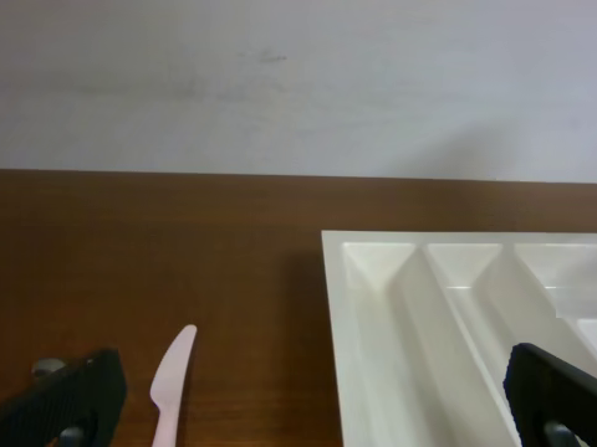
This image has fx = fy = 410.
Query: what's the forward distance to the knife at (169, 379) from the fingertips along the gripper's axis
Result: 13.5 centimeters
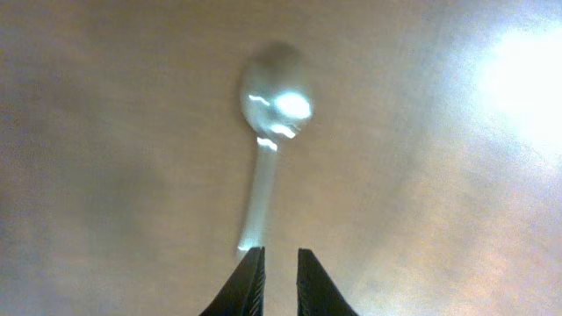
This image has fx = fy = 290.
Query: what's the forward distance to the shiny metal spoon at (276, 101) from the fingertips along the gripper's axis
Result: 14.0 centimeters
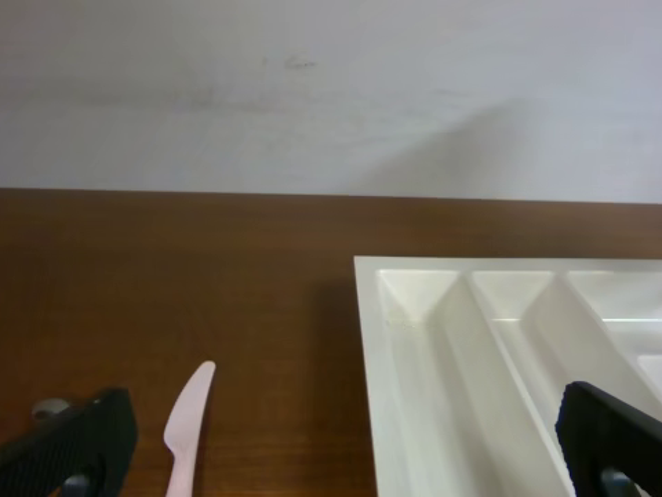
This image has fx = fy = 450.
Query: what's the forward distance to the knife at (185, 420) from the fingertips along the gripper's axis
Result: 13.6 centimeters
